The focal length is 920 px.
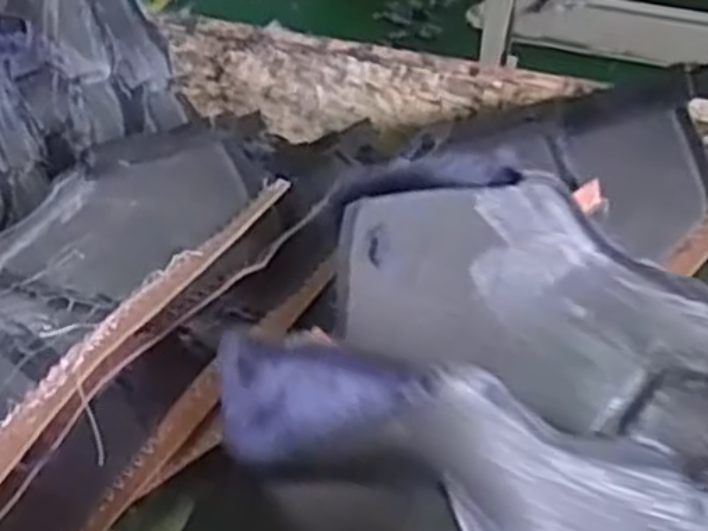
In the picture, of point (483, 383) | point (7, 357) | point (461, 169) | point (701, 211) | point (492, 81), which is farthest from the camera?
point (492, 81)

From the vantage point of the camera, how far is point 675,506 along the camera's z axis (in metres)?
0.298

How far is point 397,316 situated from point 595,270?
78 mm

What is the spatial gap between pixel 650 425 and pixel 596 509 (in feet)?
0.218

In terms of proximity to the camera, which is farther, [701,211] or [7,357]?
[701,211]

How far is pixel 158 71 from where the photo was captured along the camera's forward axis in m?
0.557

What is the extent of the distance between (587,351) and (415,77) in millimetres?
235

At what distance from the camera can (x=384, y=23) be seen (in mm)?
2154

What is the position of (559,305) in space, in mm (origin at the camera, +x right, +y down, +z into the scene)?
(77, 16, 361)

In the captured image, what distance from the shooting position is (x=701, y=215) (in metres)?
0.477

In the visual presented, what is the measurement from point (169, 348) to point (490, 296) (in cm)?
14.2

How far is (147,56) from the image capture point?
0.558 metres

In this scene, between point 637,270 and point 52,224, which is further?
point 52,224

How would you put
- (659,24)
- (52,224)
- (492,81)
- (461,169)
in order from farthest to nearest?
(659,24), (492,81), (52,224), (461,169)

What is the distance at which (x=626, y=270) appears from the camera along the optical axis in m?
0.366

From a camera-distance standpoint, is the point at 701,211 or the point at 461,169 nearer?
the point at 461,169

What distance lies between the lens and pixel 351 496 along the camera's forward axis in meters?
0.309

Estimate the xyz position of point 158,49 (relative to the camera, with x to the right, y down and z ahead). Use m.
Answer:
(-0.120, -0.131, 0.560)

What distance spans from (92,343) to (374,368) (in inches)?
4.61

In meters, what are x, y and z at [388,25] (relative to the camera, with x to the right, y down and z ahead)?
(0.073, -0.540, 2.150)

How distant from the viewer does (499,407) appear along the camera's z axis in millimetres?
284

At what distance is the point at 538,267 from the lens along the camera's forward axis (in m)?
0.362

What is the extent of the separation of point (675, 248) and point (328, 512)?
0.251 metres
